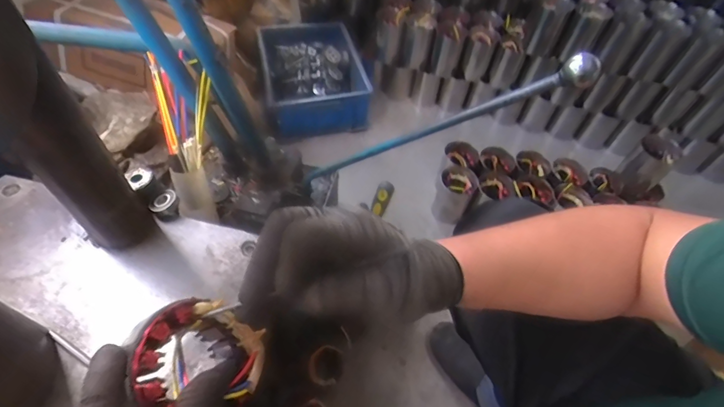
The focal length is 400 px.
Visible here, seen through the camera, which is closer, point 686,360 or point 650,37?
point 686,360

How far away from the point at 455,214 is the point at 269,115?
23.08 inches

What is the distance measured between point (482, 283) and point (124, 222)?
0.38 meters

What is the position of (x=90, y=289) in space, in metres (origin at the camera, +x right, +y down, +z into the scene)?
(-0.300, 0.095, 0.439)

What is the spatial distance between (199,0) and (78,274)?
87.9cm

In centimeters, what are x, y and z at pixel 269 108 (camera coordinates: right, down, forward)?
(-26.1, -26.8, 111.7)

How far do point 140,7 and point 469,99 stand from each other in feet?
3.45

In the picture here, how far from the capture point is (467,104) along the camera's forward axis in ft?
4.27

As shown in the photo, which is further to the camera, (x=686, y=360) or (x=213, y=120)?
(x=213, y=120)

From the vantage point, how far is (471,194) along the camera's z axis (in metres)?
1.02

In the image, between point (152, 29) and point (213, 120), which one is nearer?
point (152, 29)

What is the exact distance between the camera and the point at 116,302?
1.426ft

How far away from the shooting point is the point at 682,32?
1.04m

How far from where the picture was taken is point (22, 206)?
492 millimetres

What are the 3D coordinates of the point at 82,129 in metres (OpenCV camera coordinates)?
(-0.259, -0.068, 0.368)

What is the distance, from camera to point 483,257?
13.03 inches

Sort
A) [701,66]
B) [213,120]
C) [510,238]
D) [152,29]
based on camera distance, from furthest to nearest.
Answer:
[701,66] > [213,120] > [152,29] > [510,238]

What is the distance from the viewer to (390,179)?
1.17m

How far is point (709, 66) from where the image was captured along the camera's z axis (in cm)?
102.1

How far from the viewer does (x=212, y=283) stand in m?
0.46

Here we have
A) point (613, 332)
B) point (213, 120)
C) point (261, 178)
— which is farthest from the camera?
point (261, 178)

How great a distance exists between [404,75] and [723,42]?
2.723 ft

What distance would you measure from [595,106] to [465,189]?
1.855 feet
